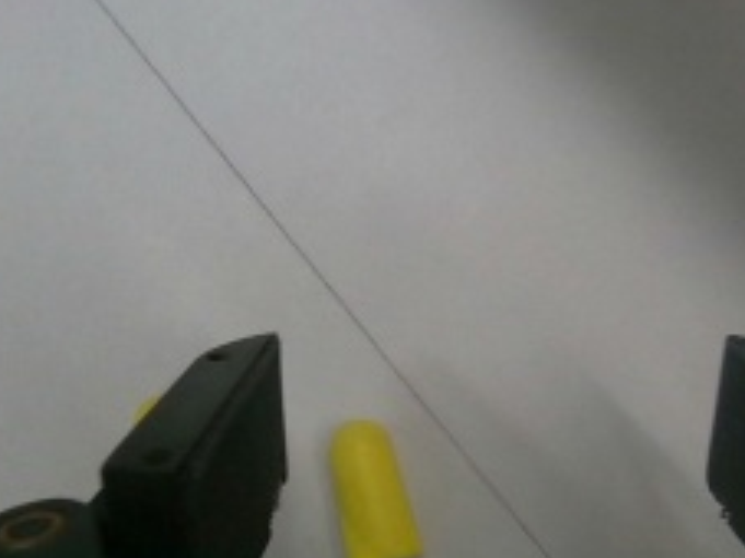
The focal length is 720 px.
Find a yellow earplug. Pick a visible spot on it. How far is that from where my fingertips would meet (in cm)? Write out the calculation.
Where the fingertips would meet: at (491, 392), depth ~ 11.2 cm
Yellow earplug: at (375, 493), depth ~ 11.5 cm
Ahead = object depth - fingertip depth = 11.5 - 11.2 = 0.3 cm
Right of the fingertips ~ -1.8 cm
Down from the fingertips ~ 1.7 cm
Distance = sqrt(ahead**2 + right**2 + down**2) = sqrt(0.3**2 + (-1.8)**2 + 1.7**2) = 2.5 cm
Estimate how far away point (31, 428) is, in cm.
12.8
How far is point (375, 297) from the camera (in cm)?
13.5
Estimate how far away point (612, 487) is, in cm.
12.7
